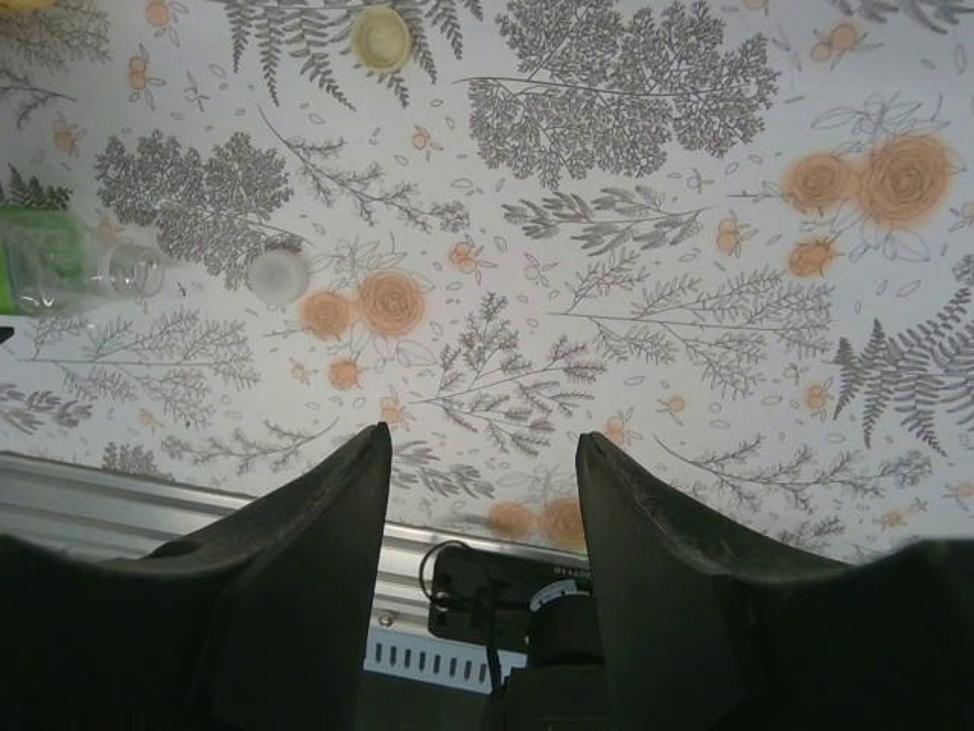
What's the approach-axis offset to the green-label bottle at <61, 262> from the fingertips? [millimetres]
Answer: About 183 mm.
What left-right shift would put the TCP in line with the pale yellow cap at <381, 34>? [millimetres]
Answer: Left by 56 mm.
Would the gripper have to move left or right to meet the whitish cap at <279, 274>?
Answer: Left.
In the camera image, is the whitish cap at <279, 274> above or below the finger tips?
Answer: Above.
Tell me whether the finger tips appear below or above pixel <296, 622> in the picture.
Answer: Above.
